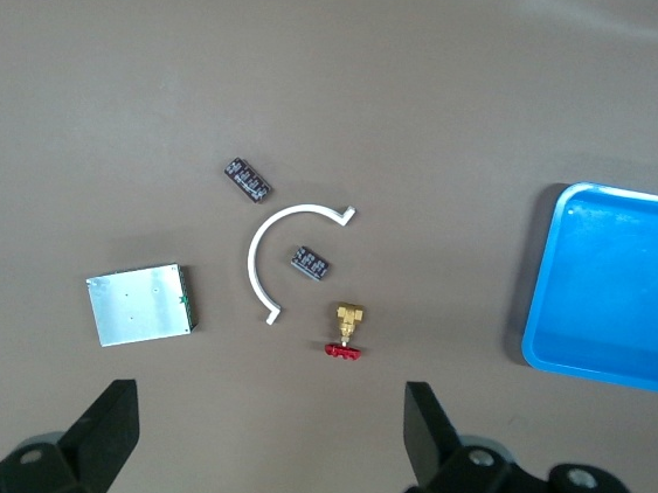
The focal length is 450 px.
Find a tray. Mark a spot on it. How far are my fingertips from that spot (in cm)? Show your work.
Where the fingertips would meet: pixel (270, 406), depth ≈ 16.4 cm
Tray: pixel (597, 323), depth ≈ 64.3 cm
Forward = object depth - fingertip depth = 64.3 - 16.4 = 47.9 cm
Right of the fingertips ≈ 43.8 cm
Down from the fingertips ≈ 6.4 cm
Distance = √(forward² + right² + down²) = √(47.9² + 43.8² + 6.4²) = 65.2 cm
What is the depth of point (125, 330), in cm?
62.6
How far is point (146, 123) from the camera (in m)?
0.632
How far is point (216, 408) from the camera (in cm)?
67.3
